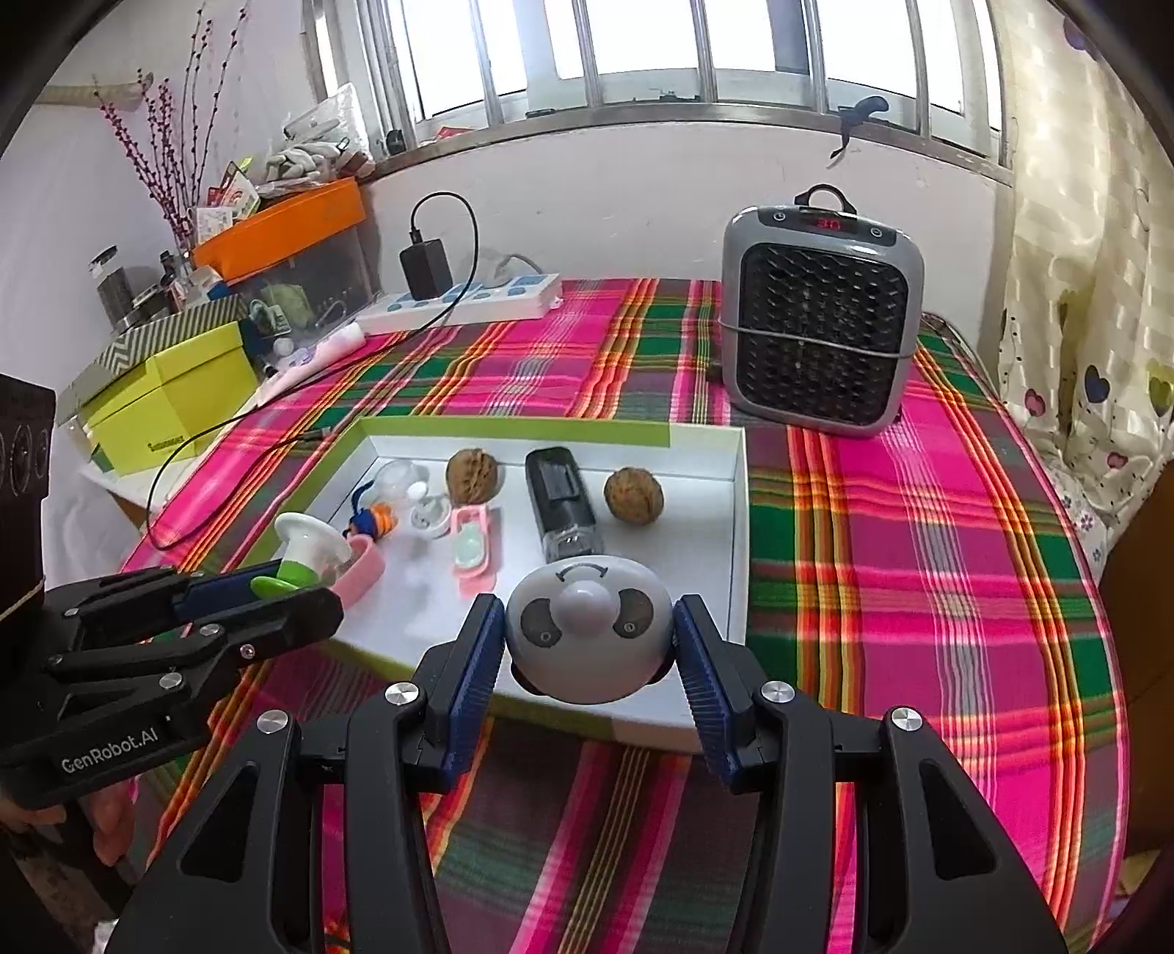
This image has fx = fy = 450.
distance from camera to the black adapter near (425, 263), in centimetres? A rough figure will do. The camera is 44 centimetres from the black adapter near (425, 263).
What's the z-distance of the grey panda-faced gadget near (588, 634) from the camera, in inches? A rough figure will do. It's 4 inches away.
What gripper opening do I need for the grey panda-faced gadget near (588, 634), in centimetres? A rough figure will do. Best guess: 4 centimetres.
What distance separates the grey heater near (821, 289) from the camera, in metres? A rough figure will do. 0.19 metres or so.
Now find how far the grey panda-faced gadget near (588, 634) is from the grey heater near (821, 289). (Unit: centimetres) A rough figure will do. Straight line: 20 centimetres.
